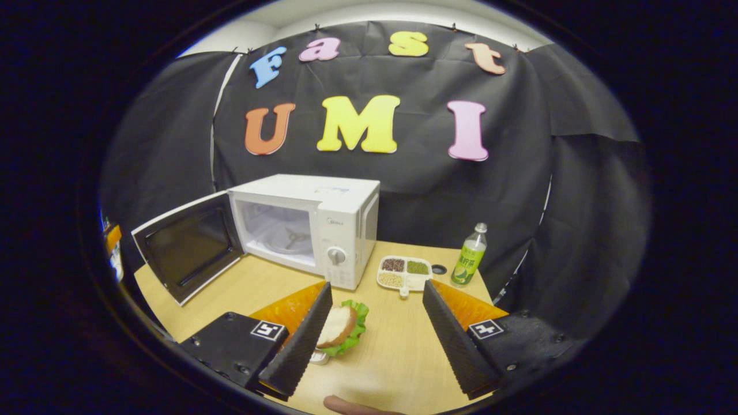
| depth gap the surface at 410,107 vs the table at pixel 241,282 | 24.0 cm |
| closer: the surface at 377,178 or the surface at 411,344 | the surface at 411,344 |
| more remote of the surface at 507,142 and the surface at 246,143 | the surface at 246,143 |
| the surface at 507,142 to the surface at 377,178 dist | 60.2 cm |
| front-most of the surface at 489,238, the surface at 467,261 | the surface at 467,261 |
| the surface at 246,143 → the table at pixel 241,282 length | 82.0 cm |
